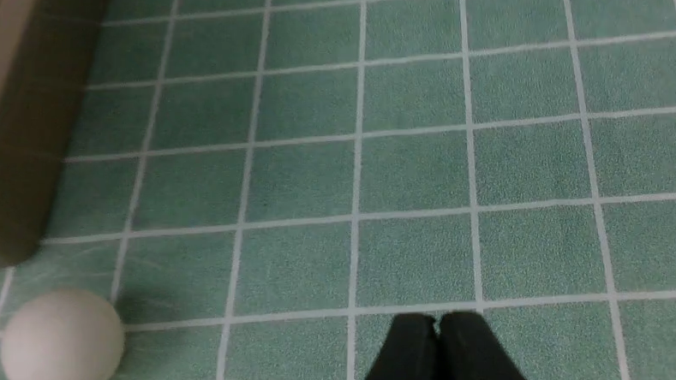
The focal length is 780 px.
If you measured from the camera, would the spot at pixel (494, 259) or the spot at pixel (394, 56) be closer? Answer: The spot at pixel (494, 259)
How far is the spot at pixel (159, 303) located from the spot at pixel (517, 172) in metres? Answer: Approximately 0.151 meters
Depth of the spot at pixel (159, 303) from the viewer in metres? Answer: Approximately 0.313 meters
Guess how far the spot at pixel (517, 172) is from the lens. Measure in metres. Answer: Approximately 0.310 meters
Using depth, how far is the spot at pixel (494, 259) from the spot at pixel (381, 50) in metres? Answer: Approximately 0.118 meters
